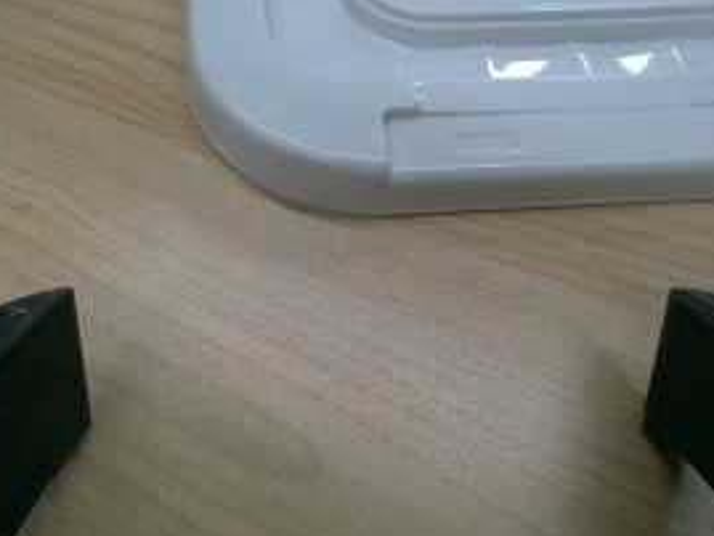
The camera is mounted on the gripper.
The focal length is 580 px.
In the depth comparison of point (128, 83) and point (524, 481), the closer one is point (524, 481).
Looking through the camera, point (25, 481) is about 6 cm away.
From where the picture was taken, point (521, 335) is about 10 cm away.
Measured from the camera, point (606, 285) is 11 cm away.
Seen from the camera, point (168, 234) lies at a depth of 11 cm.
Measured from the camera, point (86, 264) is 10 cm away.
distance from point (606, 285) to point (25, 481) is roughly 10 cm
